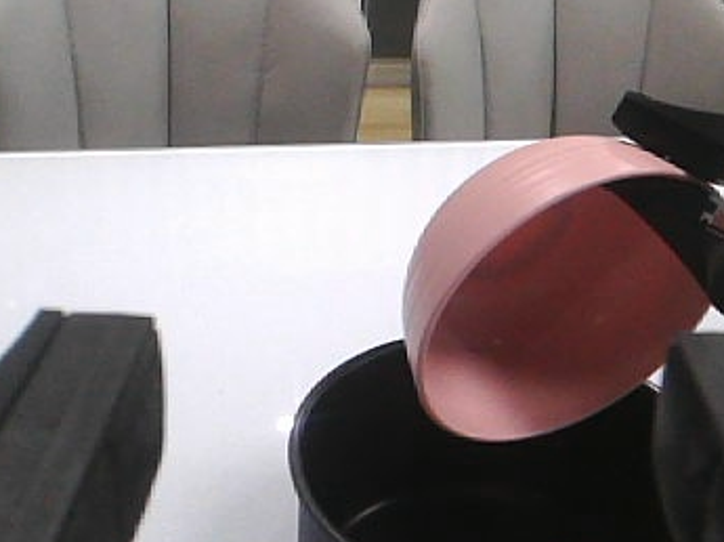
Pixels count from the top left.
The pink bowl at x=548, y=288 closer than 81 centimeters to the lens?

Yes.

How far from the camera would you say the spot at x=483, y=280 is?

~41.4 centimeters.

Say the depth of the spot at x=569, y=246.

~41.2 centimeters.

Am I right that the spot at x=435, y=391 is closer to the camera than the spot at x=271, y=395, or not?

Yes.

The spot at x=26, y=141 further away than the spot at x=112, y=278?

Yes.

